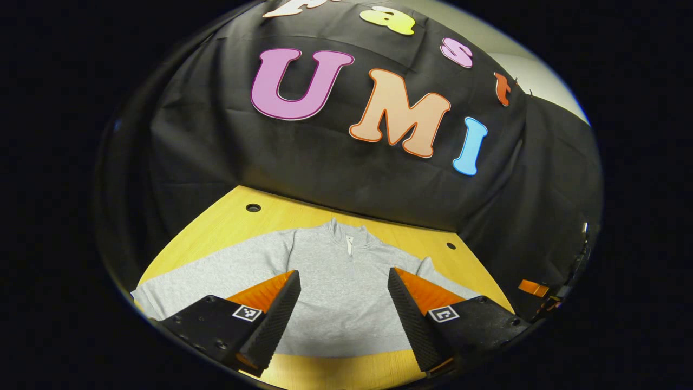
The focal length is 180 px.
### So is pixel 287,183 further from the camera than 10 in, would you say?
Yes

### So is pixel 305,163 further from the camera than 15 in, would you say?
Yes

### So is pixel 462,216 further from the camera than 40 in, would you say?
No

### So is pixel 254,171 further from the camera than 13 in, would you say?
Yes

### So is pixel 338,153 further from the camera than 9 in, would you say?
Yes

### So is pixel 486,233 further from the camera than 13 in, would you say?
Yes

